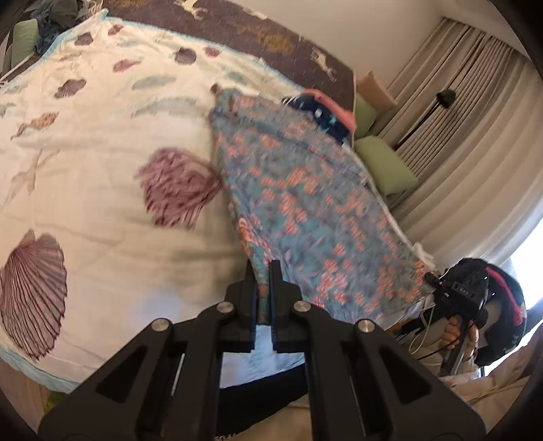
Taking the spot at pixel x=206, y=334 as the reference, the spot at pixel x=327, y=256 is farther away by 16.7 cm.
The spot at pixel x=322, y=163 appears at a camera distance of 39.0 cm.
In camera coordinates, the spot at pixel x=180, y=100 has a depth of 30.0 cm.
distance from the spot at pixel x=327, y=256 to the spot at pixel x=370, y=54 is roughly 181.2 cm
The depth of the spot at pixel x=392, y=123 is 135.8 cm.
